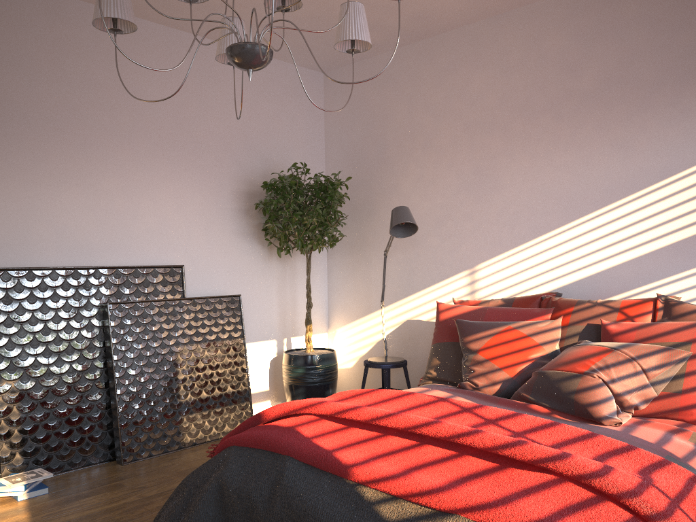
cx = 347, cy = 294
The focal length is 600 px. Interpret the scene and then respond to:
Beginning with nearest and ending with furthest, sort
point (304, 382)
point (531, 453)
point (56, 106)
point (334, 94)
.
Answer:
point (531, 453) < point (56, 106) < point (304, 382) < point (334, 94)

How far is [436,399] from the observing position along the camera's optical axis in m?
2.61

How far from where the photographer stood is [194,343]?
165 inches

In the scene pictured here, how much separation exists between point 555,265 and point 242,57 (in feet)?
8.48

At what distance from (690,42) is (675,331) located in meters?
1.65

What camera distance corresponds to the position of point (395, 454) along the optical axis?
223 cm

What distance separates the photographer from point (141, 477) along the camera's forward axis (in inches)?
139

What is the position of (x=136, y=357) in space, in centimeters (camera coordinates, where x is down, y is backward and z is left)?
(41, -388, 137)

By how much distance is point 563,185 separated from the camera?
3.85 m

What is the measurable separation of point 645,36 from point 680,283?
1.44m

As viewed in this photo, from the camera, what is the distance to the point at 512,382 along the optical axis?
318 centimetres

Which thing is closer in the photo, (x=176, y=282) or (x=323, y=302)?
(x=176, y=282)

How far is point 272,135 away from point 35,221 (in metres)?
2.00

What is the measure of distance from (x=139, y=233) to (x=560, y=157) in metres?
2.83

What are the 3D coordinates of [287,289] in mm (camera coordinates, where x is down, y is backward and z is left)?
(-41, -5056, 511)

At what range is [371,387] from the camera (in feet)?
16.7

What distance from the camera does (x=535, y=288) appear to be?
4.02m

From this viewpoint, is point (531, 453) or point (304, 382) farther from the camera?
point (304, 382)

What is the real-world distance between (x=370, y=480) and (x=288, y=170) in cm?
305

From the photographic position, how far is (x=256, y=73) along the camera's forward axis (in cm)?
478

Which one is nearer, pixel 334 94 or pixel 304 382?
pixel 304 382

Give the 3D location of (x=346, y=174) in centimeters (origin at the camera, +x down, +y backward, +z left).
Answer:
(-103, -516, 1)

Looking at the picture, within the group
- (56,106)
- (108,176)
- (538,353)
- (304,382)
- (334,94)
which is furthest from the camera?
(334,94)
